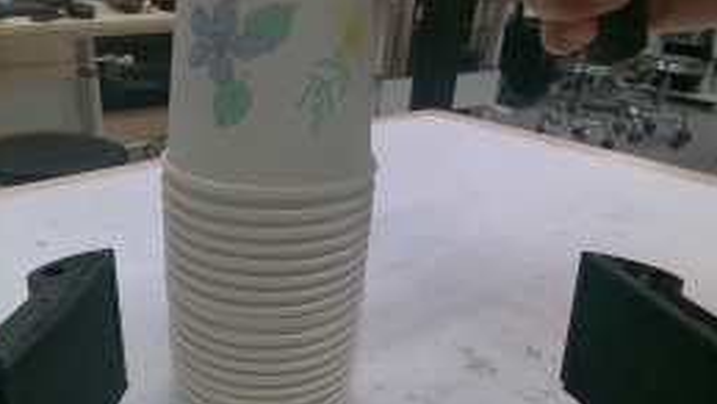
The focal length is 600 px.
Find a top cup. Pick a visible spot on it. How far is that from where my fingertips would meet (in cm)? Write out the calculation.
Where the fingertips would meet: pixel (342, 318), depth ≈ 11.4 cm
Top cup: pixel (272, 37), depth ≈ 15.9 cm
Ahead = object depth - fingertip depth = 15.9 - 11.4 = 4.5 cm
Right of the fingertips ≈ -1.4 cm
Down from the fingertips ≈ -7.1 cm
Total distance = sqrt(ahead^2 + right^2 + down^2) = sqrt(4.5^2 + (-1.4)^2 + (-7.1)^2) = 8.5 cm
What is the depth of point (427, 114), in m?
0.724
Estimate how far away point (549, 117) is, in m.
3.303
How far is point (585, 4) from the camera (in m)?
0.219
